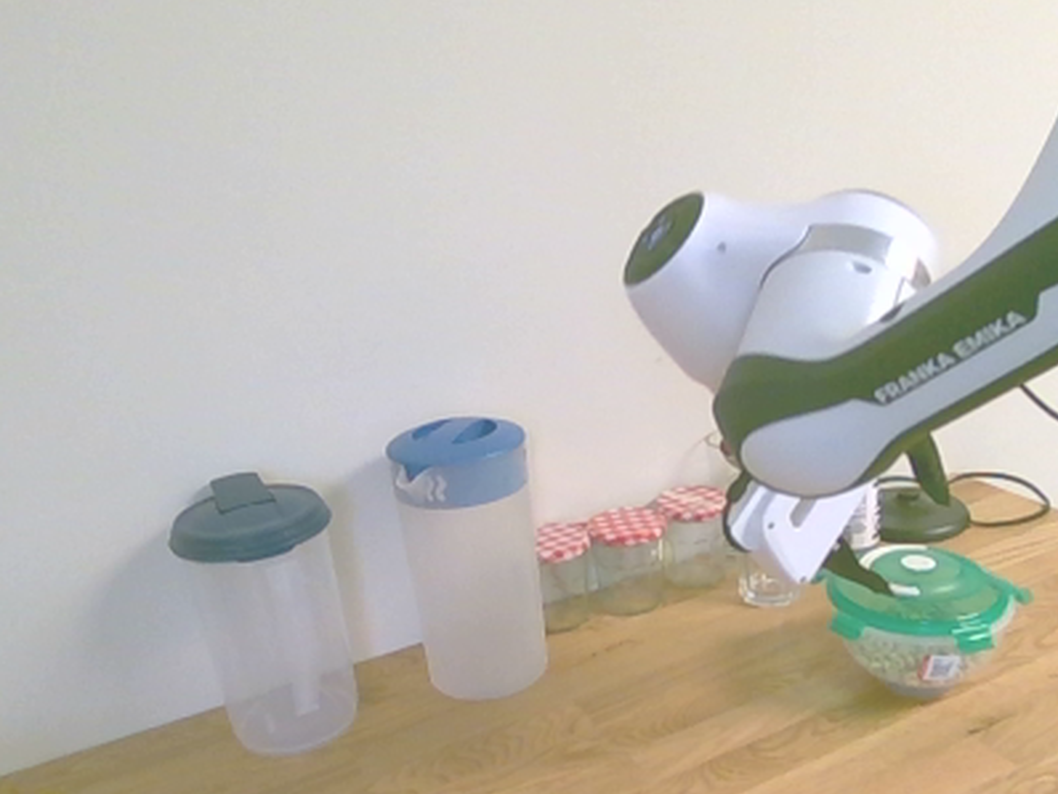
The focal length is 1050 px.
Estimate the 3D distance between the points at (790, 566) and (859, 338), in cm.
25.9
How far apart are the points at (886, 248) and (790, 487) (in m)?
0.137
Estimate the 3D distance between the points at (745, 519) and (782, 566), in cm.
4.5
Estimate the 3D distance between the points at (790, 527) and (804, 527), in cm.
1.2
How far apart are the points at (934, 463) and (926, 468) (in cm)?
0.9
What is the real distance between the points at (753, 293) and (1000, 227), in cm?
19.3
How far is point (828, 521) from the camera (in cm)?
73.8
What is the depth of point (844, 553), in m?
0.767
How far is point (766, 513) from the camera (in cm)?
70.4
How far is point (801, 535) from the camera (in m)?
0.727
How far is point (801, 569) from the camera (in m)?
0.735
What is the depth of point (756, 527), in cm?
70.4
